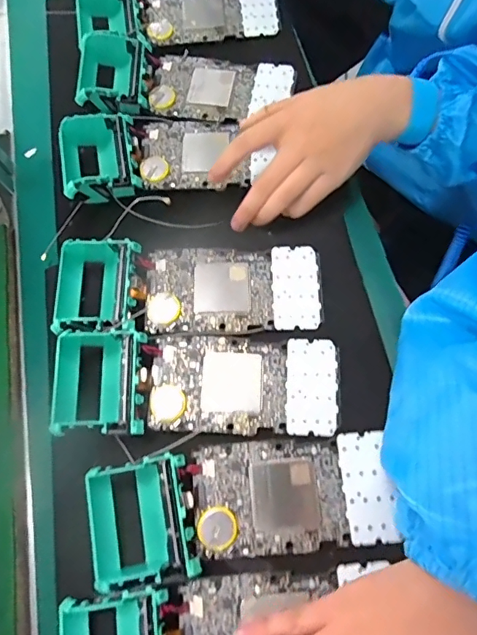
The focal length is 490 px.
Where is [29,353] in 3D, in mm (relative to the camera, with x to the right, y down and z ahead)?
(-171, 29, 397)

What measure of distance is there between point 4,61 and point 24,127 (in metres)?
0.104

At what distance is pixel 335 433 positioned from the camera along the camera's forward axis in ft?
1.058

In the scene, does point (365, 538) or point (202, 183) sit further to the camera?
point (202, 183)

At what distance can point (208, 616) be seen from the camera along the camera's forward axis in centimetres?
28.4

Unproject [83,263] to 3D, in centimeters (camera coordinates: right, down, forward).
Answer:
(-12.6, -4.4, 39.5)

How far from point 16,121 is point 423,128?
39.1cm

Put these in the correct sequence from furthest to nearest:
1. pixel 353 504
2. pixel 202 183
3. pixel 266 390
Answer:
1. pixel 202 183
2. pixel 266 390
3. pixel 353 504

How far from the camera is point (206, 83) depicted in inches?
17.71

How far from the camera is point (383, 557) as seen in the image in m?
0.294

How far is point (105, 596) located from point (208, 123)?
369 millimetres

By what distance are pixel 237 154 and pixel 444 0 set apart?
24.1cm

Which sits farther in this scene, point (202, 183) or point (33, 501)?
point (202, 183)

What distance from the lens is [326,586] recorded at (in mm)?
288

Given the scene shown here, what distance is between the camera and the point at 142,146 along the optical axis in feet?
1.399

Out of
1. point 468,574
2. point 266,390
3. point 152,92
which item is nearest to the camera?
point 468,574

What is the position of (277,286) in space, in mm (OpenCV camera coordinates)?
(29, -23, 367)

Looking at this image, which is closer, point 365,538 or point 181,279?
point 365,538

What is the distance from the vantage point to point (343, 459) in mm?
315

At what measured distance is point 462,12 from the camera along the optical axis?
0.414m

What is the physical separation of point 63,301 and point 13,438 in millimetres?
106

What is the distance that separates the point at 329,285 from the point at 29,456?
0.831 ft

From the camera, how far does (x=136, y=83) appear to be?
44.2 cm
